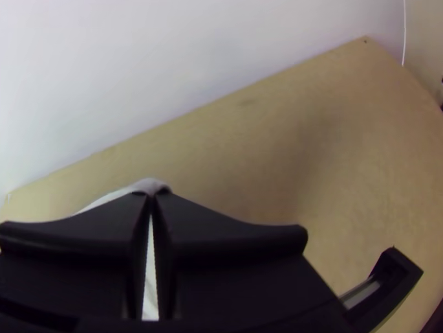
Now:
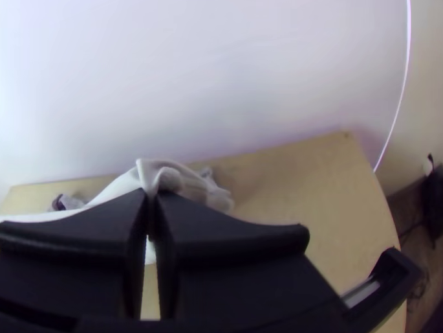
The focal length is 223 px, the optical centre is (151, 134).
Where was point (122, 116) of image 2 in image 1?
[94, 69]
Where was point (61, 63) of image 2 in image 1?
[15, 26]
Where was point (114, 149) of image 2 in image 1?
[96, 117]
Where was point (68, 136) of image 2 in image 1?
[43, 114]
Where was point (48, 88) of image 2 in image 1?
[9, 60]
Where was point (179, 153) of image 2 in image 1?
[173, 103]
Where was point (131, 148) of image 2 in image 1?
[115, 109]
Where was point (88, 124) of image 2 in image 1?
[59, 92]
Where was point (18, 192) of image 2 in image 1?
[12, 198]
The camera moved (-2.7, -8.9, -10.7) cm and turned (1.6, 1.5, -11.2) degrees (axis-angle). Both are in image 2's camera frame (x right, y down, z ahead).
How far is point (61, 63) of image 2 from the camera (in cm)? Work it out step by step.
Match in image 1: (15, 26)
Lens distortion: too large to triangulate
Estimated depth ≈ 43.0 cm
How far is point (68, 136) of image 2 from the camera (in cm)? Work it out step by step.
Match in image 1: (43, 114)
Lens distortion: too large to triangulate
Estimated depth ≈ 57.1 cm
